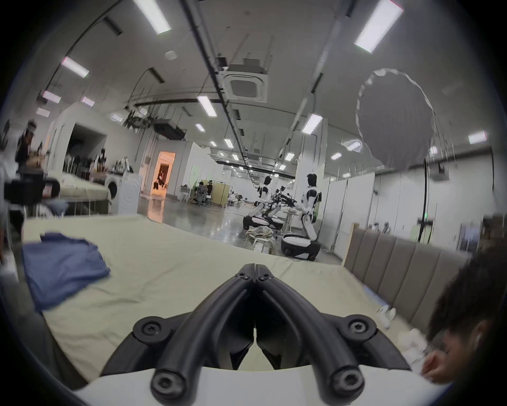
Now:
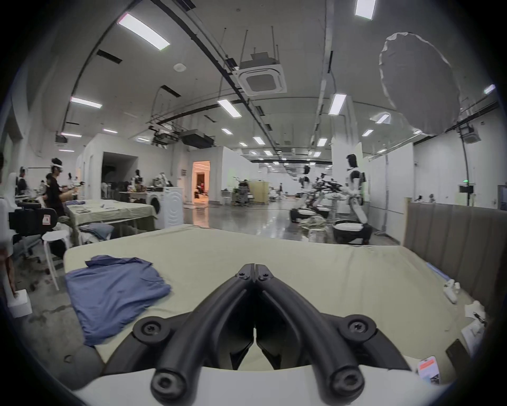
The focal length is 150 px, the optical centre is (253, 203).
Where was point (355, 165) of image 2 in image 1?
[313, 184]
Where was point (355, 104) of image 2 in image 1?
[329, 127]
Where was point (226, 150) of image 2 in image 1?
[195, 146]
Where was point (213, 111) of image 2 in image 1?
[191, 106]
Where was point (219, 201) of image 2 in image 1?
[177, 196]
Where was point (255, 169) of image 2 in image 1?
[219, 170]
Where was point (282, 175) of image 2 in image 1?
[245, 181]
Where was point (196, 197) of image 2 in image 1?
[155, 187]
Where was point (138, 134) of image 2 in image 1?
[113, 111]
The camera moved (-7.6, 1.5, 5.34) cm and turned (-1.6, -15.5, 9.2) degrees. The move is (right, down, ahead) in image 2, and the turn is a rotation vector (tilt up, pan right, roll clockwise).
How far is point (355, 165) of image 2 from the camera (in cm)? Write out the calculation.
In image 1: (313, 184)
Lens distortion: too large to triangulate
Depth ≈ 219.3 cm
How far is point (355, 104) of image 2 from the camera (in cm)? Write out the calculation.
In image 1: (329, 127)
Lens distortion: too large to triangulate
Depth ≈ 494.8 cm
